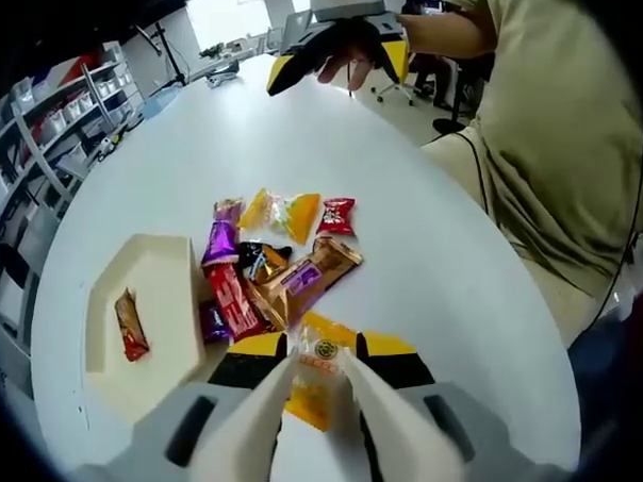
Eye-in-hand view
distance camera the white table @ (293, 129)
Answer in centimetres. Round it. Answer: 32 centimetres
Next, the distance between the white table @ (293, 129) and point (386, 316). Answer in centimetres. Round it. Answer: 30 centimetres
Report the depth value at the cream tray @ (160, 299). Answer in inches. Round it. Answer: 7 inches
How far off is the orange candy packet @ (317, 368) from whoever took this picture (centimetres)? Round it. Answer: 13 centimetres
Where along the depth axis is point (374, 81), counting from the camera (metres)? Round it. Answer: 2.32 metres
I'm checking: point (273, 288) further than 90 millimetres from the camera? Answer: Yes
